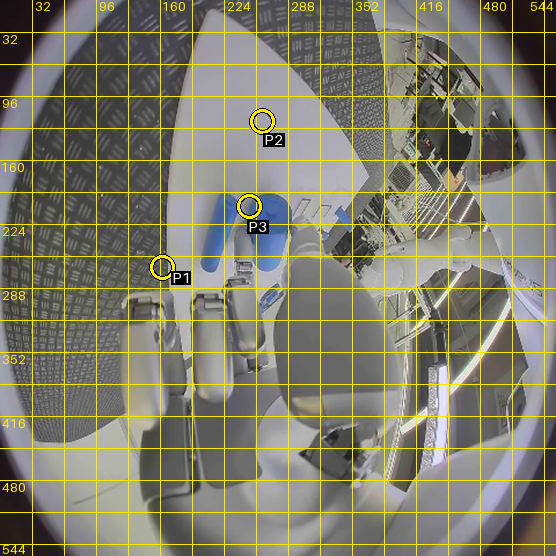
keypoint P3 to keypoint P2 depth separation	4.7 cm
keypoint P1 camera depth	10.2 cm
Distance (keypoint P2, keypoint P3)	5.6 cm
